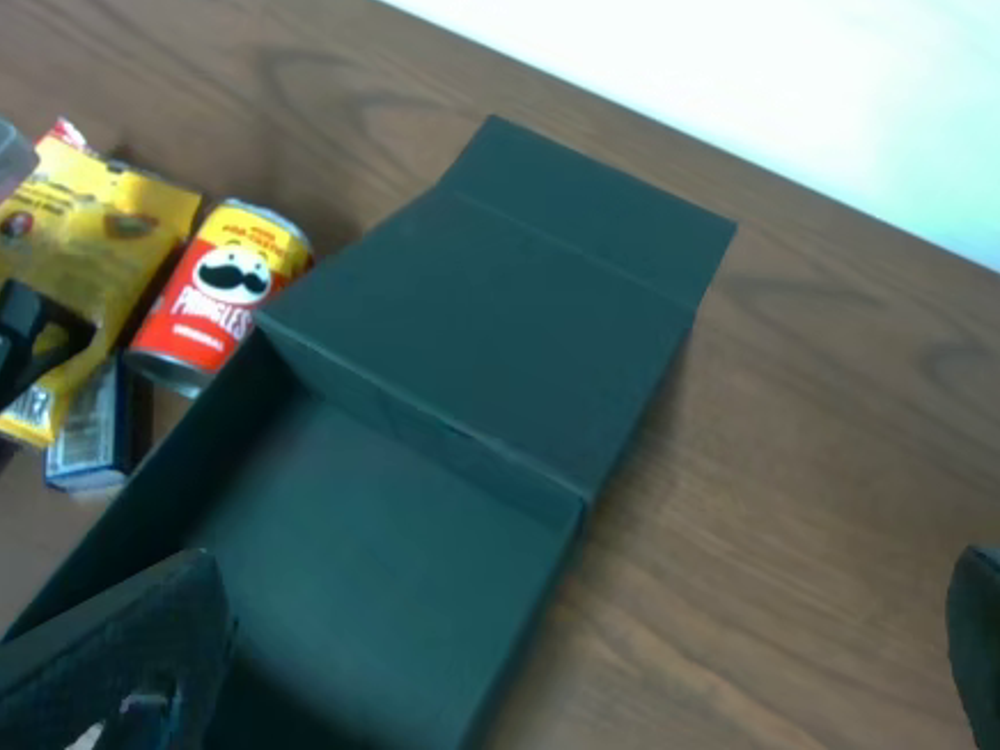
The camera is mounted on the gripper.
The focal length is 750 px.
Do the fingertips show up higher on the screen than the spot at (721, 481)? No.
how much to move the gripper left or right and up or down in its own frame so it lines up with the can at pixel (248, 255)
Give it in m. It's 0.186 meters left and 0.063 meters down in the gripper's frame.
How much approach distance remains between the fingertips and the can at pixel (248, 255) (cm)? 32.5 centimeters from the fingertips.
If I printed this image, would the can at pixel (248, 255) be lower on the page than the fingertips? No.
